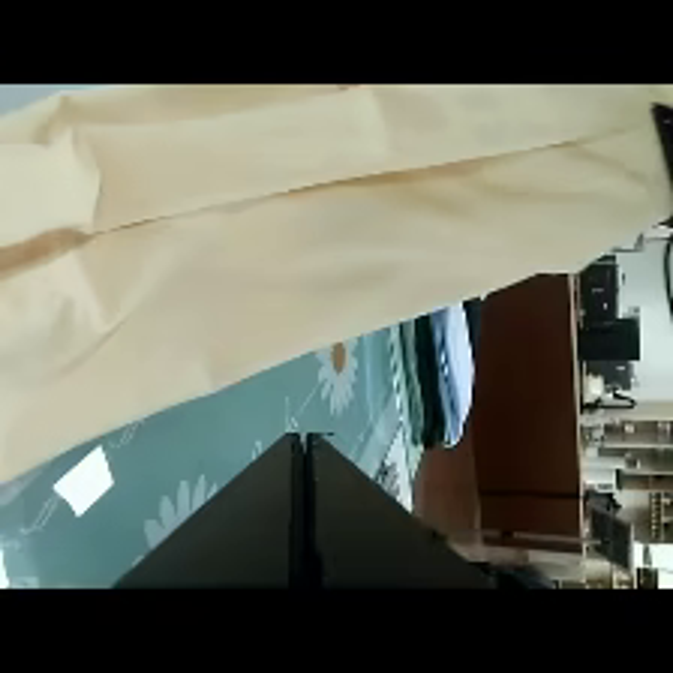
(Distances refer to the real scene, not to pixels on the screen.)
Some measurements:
Distance of point (160, 419) relative to point (205, 398)? -> 54 mm.
Depth to point (307, 383), please. -> 655 mm.
When you look at this photo, can you tell me which of the two, point (205, 398) or point (407, 398), is positioned farther away from the camera that took it? -> Point (407, 398).
